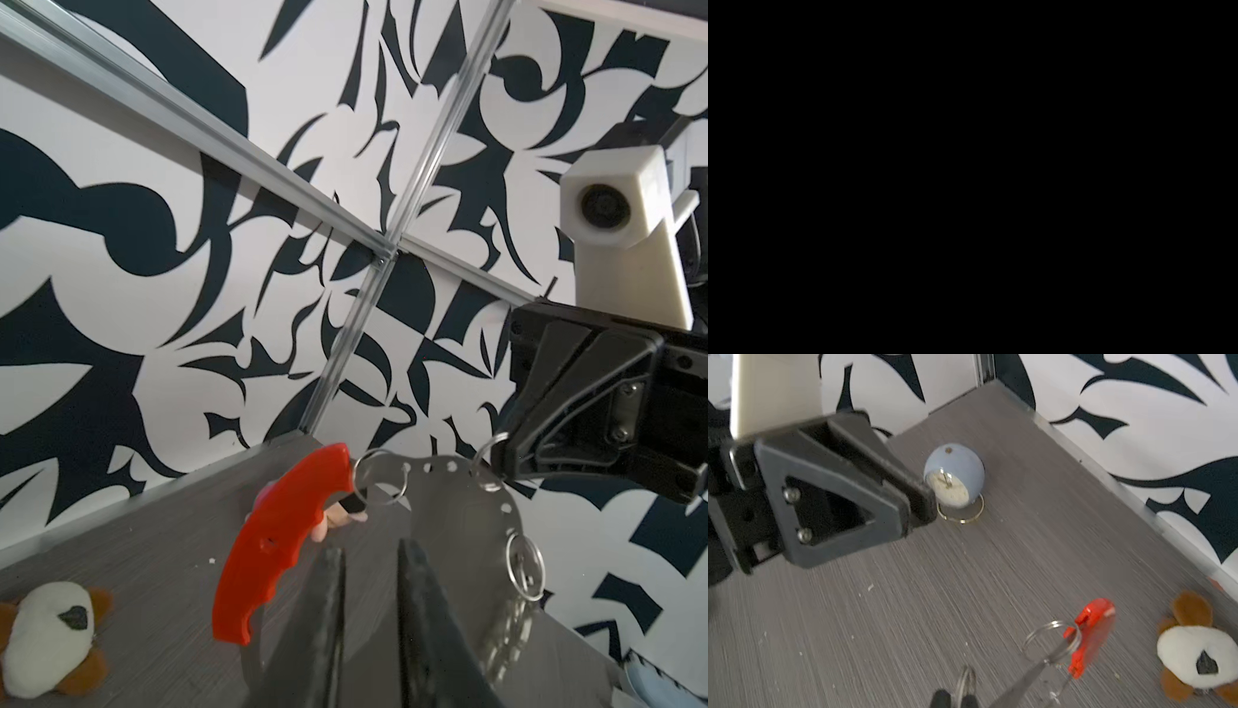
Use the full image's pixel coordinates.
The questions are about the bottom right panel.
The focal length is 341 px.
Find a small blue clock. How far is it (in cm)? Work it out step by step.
Location: (953, 483)
Opposite edges: (937, 447), (974, 503)
Size in pixels = √((974 - 937)² + (503 - 447)²) = 67 px
True size ≈ 9.1 cm
Depth = focal length × true size / size in pixels = 341 × 9.1 / 67 = 46.3 cm
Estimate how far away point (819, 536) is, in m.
0.181
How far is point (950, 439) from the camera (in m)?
0.630
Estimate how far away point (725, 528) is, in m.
0.168
